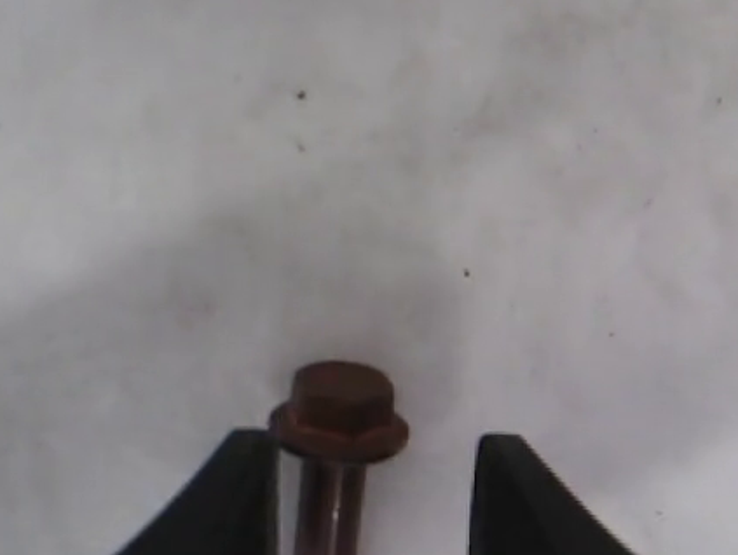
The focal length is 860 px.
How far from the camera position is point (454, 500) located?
0.14 m

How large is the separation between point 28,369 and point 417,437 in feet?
0.20

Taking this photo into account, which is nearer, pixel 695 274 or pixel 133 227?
pixel 133 227

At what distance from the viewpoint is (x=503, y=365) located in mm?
140

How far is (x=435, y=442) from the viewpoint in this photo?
14.0cm

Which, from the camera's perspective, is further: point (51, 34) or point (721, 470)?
point (721, 470)

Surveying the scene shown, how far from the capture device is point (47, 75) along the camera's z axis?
0.11m

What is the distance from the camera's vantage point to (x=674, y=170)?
0.14 m

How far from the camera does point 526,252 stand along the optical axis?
0.14m

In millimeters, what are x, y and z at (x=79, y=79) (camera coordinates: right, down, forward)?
(-38, -26, 114)

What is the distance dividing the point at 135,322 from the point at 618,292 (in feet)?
0.25

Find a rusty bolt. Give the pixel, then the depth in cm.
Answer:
[332,484], 12.4 cm

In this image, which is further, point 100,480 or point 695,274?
point 695,274

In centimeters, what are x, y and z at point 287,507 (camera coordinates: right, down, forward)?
(-1.3, 3.5, 13.2)

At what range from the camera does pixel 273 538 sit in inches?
4.67

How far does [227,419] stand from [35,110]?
51 millimetres

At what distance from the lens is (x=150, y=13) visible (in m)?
0.12

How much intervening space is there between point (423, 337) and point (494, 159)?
1.18 inches
